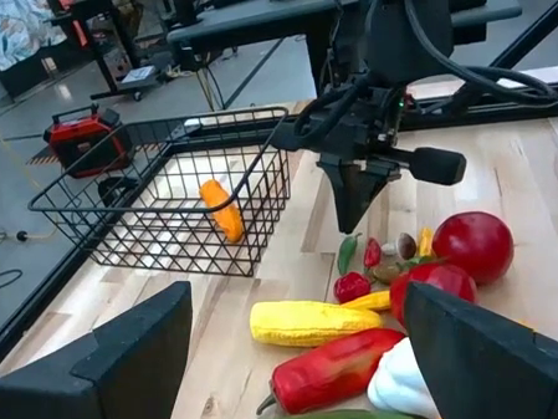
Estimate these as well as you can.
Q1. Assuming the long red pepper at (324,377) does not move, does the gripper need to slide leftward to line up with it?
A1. no

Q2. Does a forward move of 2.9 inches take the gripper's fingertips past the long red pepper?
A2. no

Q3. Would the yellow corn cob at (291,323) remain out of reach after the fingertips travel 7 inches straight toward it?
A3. yes

